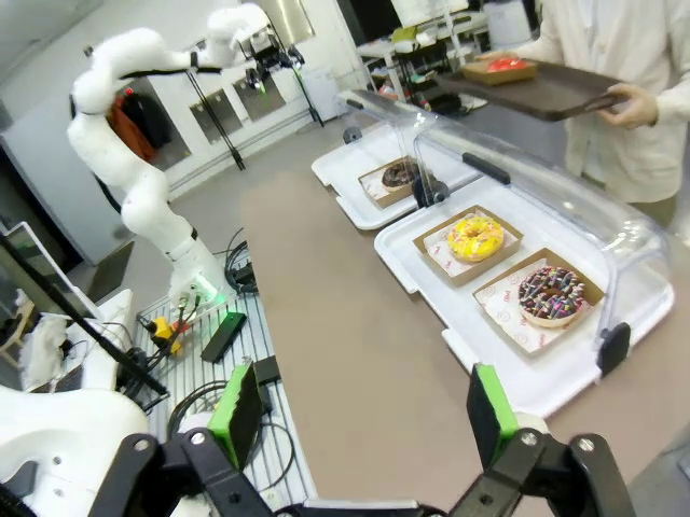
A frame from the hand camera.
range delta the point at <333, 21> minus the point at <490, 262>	3.0 m
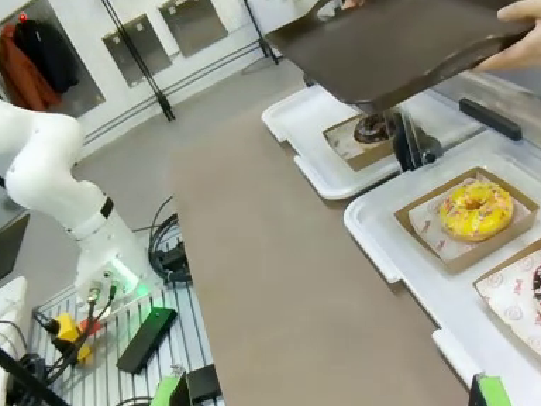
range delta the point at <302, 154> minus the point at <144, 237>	-0.3 m
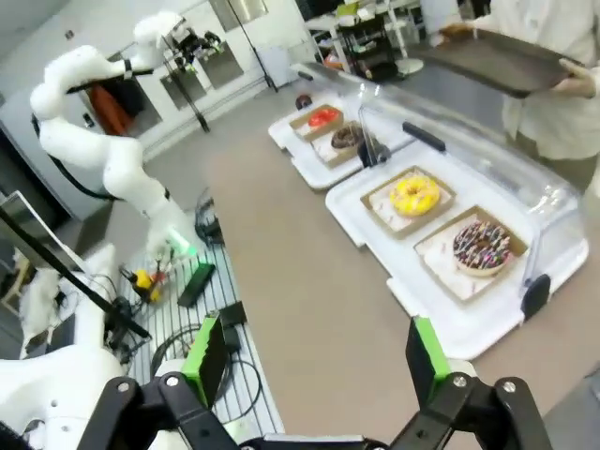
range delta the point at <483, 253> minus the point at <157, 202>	-0.5 m
